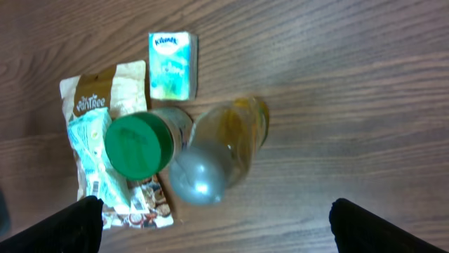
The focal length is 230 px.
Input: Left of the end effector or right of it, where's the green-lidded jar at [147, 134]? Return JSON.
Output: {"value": "left"}
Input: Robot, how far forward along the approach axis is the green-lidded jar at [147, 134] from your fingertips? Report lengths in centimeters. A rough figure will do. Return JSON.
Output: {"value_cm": 12}
